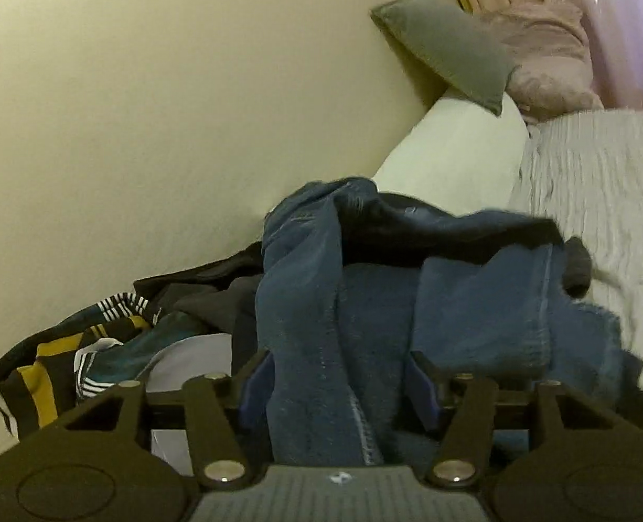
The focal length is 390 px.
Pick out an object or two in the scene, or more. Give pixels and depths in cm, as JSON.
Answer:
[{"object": "grey cushion", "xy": [457, 58], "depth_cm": 85.0}, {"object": "bed", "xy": [635, 223], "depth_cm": 52.4}]

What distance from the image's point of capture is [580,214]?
612mm

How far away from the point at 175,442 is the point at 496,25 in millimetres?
1561

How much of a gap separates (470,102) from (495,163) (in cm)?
21.3

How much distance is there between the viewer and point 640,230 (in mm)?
504

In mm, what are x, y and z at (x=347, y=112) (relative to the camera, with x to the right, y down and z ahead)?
(49, -287, 724)

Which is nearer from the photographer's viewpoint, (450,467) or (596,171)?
(450,467)

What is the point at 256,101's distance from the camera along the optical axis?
1.859 feet

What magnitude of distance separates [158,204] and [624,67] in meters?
1.472

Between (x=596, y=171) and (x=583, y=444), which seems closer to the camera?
(x=583, y=444)

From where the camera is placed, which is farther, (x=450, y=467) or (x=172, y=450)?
(x=172, y=450)

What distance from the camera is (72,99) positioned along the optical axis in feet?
1.206

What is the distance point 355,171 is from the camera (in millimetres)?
721

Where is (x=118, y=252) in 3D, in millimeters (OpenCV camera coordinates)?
(-234, -11, 413)

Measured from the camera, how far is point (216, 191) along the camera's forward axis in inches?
20.25

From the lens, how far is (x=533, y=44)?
1.095m

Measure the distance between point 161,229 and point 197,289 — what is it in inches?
4.40

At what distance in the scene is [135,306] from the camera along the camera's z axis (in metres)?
0.380
